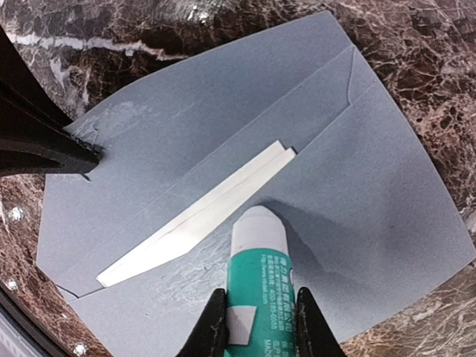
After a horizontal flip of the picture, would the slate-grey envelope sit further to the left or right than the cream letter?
Left
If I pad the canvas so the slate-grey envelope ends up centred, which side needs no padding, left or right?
Left
